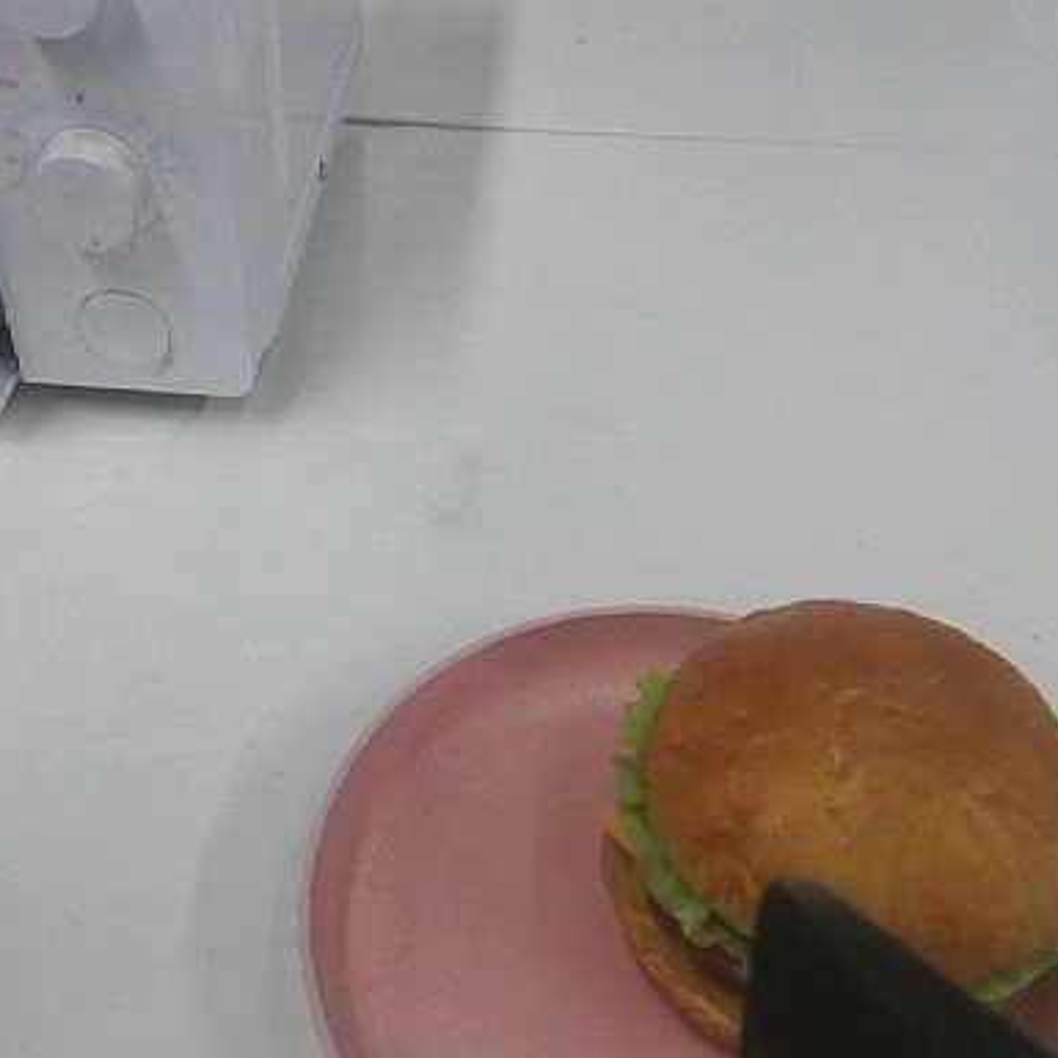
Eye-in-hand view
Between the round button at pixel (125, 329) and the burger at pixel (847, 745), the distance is 32 centimeters.
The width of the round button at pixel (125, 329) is 4 centimeters.
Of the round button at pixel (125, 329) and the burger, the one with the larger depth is the round button.
